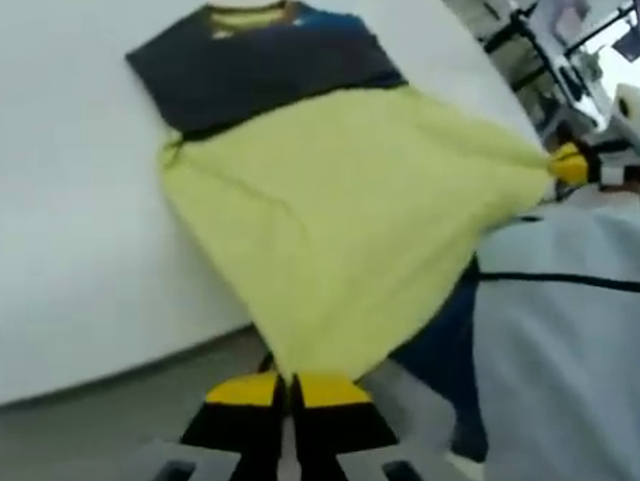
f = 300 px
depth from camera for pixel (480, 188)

About 9.4 inches.

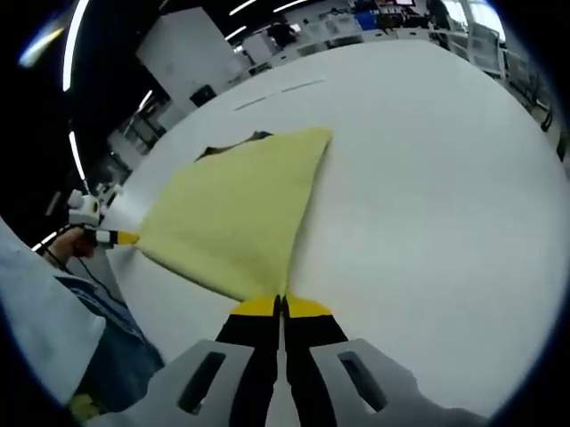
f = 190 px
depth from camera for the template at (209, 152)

About 13.9 inches.

